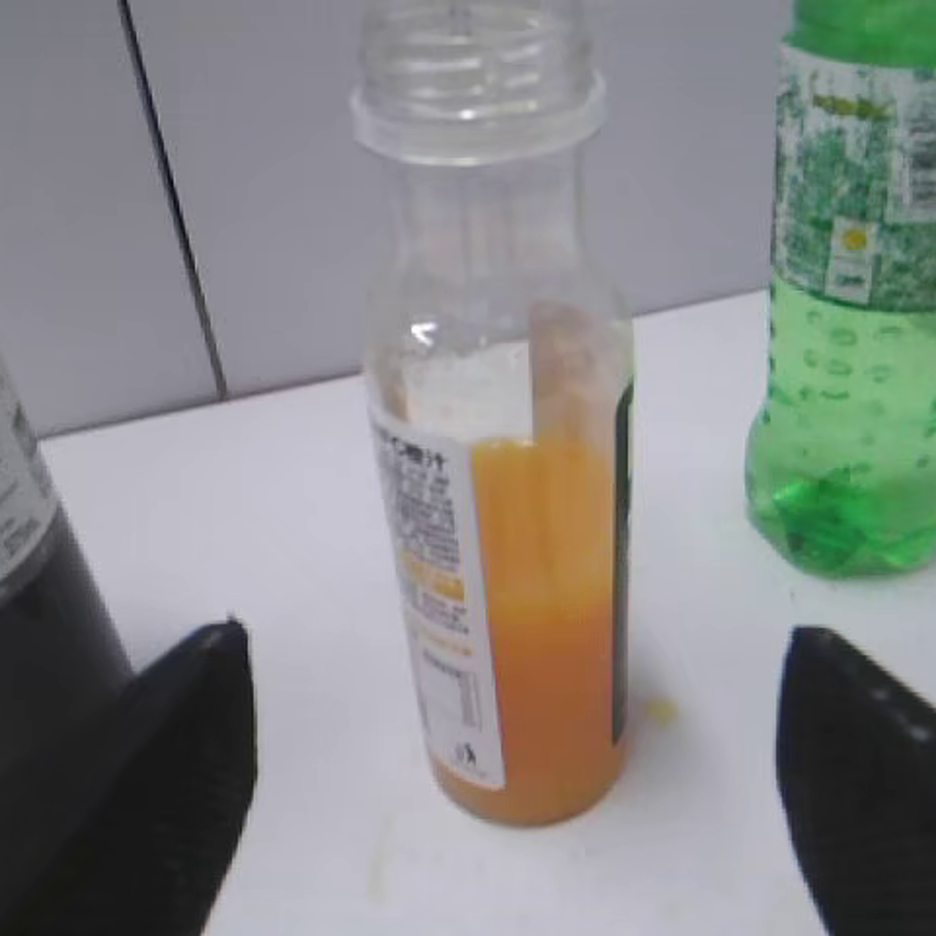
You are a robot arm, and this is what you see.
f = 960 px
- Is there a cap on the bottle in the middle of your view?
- No, its threaded neck is open.
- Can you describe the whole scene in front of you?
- A clear bottle partly filled with orange liquid stands on a white surface between two dark gripper fingers. A green bottle stands to the right, and part of a dark bottle with a pale label shows at the left edge. Behind them is a pale grey wall with a dark vertical seam.
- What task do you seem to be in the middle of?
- Reaching to grasp a bottle
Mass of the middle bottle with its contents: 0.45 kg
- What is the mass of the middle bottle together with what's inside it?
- 0.45 kg
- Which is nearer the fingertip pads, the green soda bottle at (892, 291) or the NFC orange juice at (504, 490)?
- the NFC orange juice
